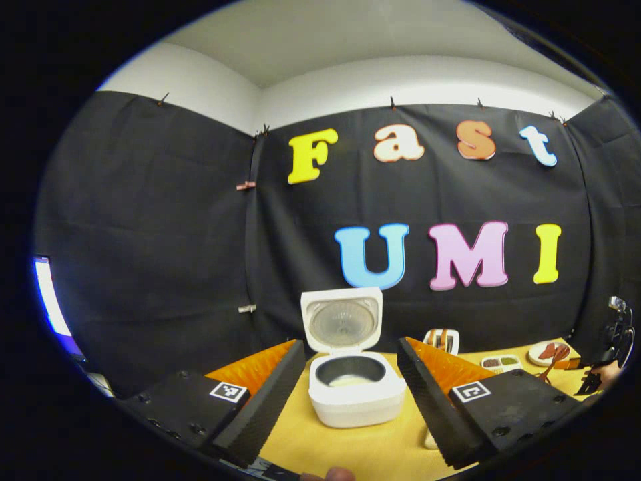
The scene depth at the spot at (x=304, y=125) is 103.1 cm.
The Euclidean distance from the white rice cooker located at (x=354, y=391) to the spot at (x=390, y=294) measures 54.6 cm.
The scene depth at the white rice cooker located at (x=354, y=391) is 35.7 cm.
The estimated depth of the spot at (x=326, y=313) from the camera is 58.2 cm.
The photo places the spot at (x=214, y=208) at a depth of 94.9 cm.
